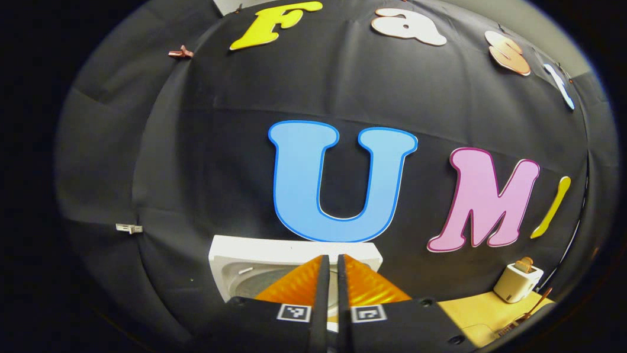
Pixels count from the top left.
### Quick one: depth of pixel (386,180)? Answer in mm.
~384mm

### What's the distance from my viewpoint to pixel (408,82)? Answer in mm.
~359mm

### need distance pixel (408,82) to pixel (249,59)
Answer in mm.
~449mm

